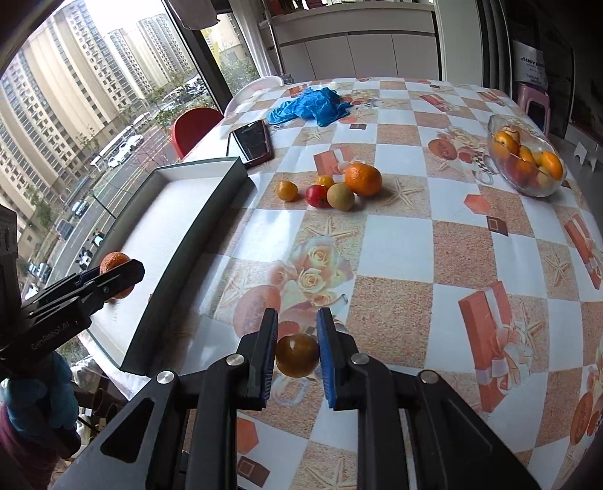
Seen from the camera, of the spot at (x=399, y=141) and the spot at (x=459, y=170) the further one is the spot at (x=399, y=141).
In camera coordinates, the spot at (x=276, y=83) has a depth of 102.5 centimetres.
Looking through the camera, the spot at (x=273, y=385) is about 15.3 centimetres away.
